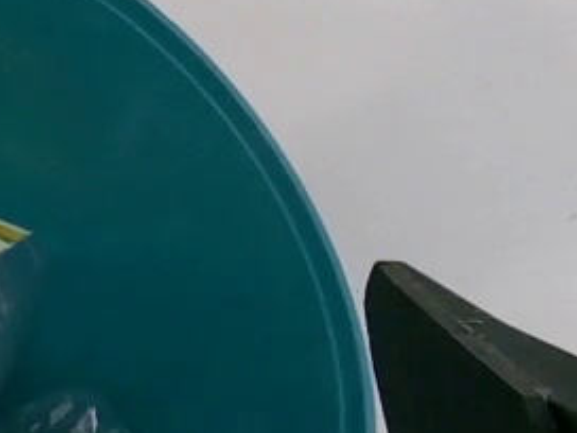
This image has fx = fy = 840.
Tell me the distance from the viewpoint to the spot at pixel (1,111). Give it in cm. Number only.
31.7
Is the spot at pixel (236,342) at less than 14 cm from the camera? (yes/no)
no
How far off is the spot at pixel (393,158) from whoever took this picture? Give it in cm. Number only.
52.5
Find the distance between the spot at pixel (476,187) and the camera. Give it in cm. Number only.
50.6
The spot at pixel (425,414) is how far from the camera? Give it in cm. Number only.
12.0
